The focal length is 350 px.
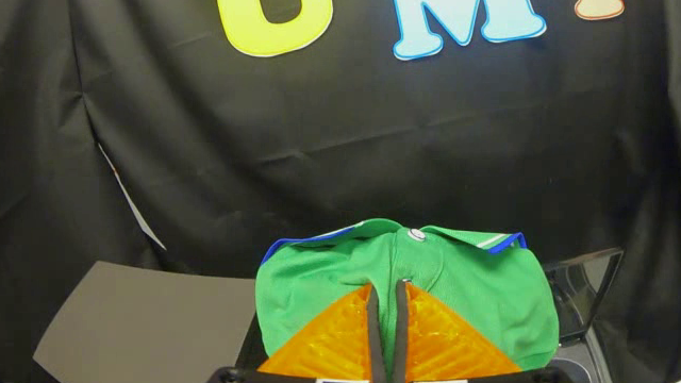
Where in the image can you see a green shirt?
[442, 272]

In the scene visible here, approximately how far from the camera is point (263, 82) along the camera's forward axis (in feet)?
2.648

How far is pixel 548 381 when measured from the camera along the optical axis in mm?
62

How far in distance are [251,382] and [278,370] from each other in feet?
0.047

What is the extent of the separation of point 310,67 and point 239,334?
0.683m

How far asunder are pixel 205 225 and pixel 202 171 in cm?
18.9

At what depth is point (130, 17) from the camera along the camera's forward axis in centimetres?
70.0

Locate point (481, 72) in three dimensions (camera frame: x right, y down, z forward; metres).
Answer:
(0.321, -0.311, 0.711)

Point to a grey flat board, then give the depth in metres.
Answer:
[144, 335], 0.330 metres

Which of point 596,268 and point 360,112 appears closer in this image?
point 596,268

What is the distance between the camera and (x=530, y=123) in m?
0.751

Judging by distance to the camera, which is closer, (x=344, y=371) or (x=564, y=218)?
(x=344, y=371)

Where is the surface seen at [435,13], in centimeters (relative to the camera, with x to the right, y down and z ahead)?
(20.3, -45.7, 66.4)

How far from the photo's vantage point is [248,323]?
1.090ft

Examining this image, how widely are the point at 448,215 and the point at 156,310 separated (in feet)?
2.485

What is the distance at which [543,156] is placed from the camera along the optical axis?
792 mm

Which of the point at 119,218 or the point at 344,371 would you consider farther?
the point at 119,218

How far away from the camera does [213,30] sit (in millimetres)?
744

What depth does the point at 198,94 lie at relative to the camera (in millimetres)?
822
